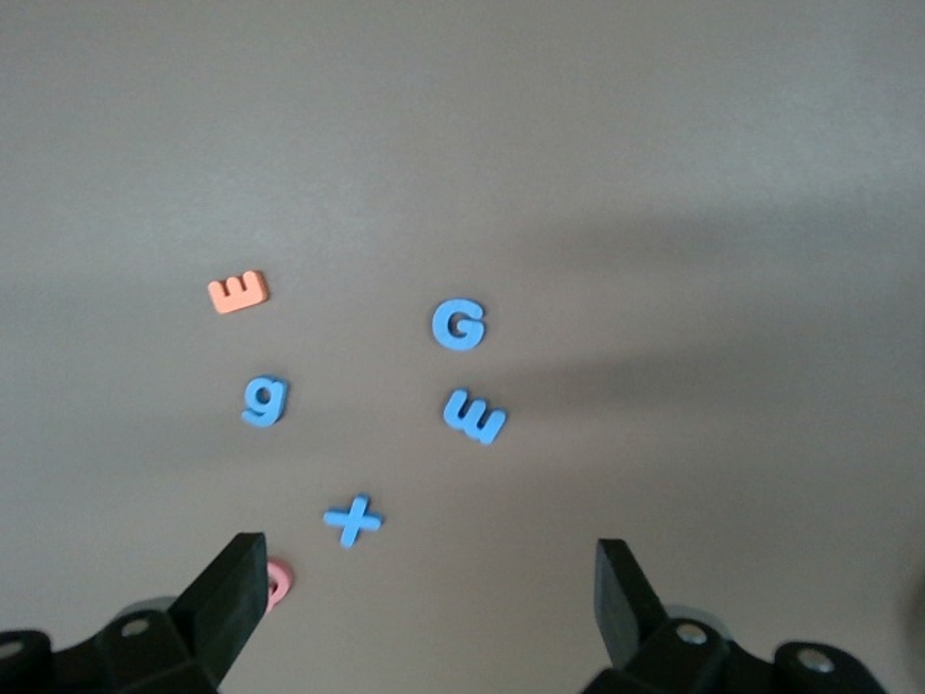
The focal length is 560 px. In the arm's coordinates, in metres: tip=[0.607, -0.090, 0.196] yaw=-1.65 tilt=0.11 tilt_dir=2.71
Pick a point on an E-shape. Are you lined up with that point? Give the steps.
E-shape: pixel (477, 417)
Going straight down, the gripper lands at: (461, 394)
Gap right in the picture ≈ 0.010 m
Gap up in the picture ≈ -0.015 m
Picture right, in the arm's axes = (cos(yaw), sin(yaw)) = (cos(-1.65), sin(-1.65)) = (-0.079, -0.997)
Picture up, in the arm's axes = (-sin(yaw), cos(yaw)) = (0.997, -0.079)
Move = gap right × picture right + gap up × picture up = 0.010 × (-0.079, -0.997) + (-0.015) × (0.997, -0.079) = (-0.016, -0.009) m
New position = tip + move = (0.607, -0.090) + (-0.016, -0.009) = (0.591, -0.099) m
Distance to move = √((-0.016)² + (-0.009)²) = 0.018 m
Lined up (within 0.02 m)? 0.018 < 0.02, so yes
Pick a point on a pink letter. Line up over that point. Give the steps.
Pink letter: pixel (279, 583)
Going straight down, the gripper lands at: (461, 394)
Gap right in the picture ≈ -0.132 m
Gap up in the picture ≈ -0.137 m
Picture right, in the arm's axes = (cos(yaw), sin(yaw)) = (cos(-1.65), sin(-1.65)) = (-0.079, -0.997)
Picture up, in the arm's axes = (-sin(yaw), cos(yaw)) = (0.997, -0.079)
Move = gap right × picture right + gap up × picture up = -0.132 × (-0.079, -0.997) + (-0.137) × (0.997, -0.079) = (-0.126, 0.142) m
New position = tip + move = (0.607, -0.090) + (-0.126, 0.142) = (0.481, 0.052) m
Distance to move = √((-0.126)² + 0.142²) = 0.190 m
Lined up already (within 0.02 m)? 0.190 ≥ 0.02, so no
